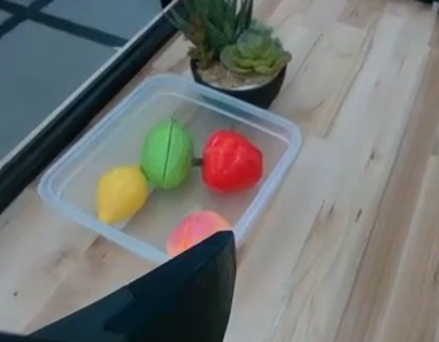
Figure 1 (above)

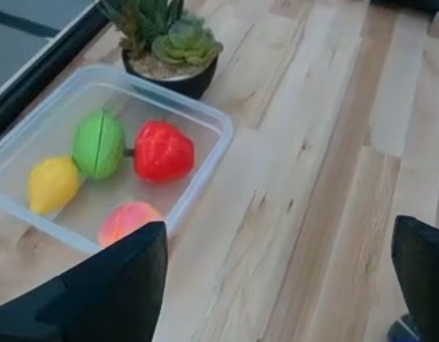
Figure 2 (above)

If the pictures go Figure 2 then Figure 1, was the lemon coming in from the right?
no

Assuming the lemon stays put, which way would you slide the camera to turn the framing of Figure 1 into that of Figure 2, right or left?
right

